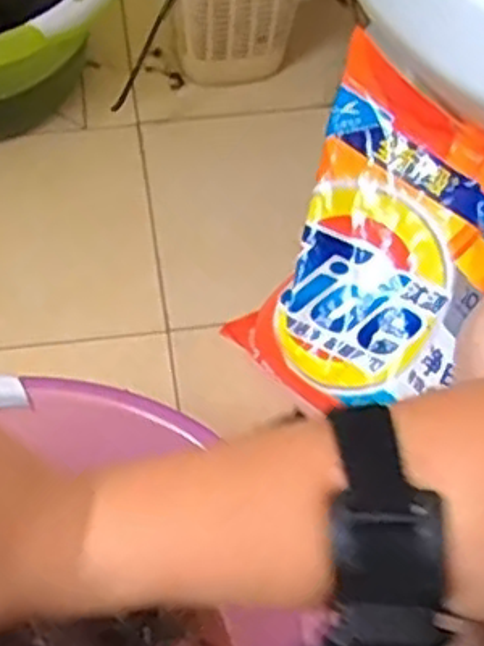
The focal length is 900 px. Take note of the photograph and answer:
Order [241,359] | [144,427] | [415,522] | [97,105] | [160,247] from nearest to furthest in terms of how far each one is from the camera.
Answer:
1. [415,522]
2. [144,427]
3. [241,359]
4. [160,247]
5. [97,105]

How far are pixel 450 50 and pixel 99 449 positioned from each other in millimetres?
365

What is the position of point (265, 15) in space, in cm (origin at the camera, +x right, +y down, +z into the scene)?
(2.6, -35.3, 105.6)

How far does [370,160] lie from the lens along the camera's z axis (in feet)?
2.562

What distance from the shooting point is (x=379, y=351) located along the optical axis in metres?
0.767

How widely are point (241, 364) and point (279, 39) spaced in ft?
1.504

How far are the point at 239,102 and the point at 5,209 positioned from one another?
0.314 m

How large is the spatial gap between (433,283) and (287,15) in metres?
0.463

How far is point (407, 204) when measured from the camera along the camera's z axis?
768mm

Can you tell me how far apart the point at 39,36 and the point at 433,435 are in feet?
2.488

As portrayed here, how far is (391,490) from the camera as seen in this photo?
0.284 meters

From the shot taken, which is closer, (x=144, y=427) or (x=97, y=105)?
(x=144, y=427)

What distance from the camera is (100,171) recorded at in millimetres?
1051

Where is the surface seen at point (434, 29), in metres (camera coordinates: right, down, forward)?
(0.126, -0.192, 0.607)

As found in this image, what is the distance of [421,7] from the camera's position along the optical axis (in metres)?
0.609

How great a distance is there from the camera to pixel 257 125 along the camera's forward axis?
1.080 m

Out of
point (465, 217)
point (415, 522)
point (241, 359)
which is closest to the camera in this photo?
point (415, 522)

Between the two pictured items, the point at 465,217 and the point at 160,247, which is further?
the point at 160,247

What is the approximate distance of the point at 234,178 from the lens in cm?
102.4

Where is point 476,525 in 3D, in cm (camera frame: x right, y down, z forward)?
(7.2, 6.2, 27.8)

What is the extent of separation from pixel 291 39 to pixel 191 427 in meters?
0.659

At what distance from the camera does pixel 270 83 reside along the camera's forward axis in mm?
1109

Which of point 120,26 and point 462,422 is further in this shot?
point 120,26
